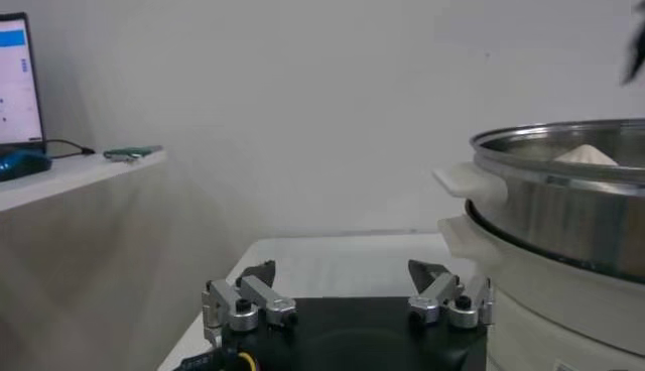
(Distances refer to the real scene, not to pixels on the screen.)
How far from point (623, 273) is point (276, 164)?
55.4cm

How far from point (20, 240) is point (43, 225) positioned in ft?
0.276

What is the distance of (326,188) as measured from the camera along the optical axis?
0.671m

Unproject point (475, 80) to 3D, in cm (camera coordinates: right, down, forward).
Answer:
(26.5, -19.2, 58.4)

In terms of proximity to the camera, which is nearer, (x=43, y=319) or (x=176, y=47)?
(x=176, y=47)

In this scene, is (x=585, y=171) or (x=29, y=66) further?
(x=29, y=66)

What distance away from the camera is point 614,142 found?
39.6 centimetres

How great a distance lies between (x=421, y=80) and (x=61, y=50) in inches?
28.09

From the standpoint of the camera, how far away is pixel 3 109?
637mm

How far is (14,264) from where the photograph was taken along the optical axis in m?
0.819

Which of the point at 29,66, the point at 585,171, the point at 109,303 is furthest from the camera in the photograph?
the point at 109,303

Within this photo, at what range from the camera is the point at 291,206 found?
27.15 inches

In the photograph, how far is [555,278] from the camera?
24.1 centimetres

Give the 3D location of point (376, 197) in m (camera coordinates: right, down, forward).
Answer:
(0.102, 0.017, 0.664)

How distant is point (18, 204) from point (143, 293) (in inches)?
20.94

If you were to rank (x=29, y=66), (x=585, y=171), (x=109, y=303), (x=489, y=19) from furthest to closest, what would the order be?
(x=109, y=303), (x=29, y=66), (x=489, y=19), (x=585, y=171)

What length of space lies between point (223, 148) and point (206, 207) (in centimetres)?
13.7

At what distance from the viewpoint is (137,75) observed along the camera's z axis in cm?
65.6

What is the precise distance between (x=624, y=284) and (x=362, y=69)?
498mm

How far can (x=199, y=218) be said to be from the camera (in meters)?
0.725

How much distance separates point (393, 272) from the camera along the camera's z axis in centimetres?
52.8

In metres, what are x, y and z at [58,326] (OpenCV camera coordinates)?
(-0.699, 0.360, 0.859)

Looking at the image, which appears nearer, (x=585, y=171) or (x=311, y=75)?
(x=585, y=171)
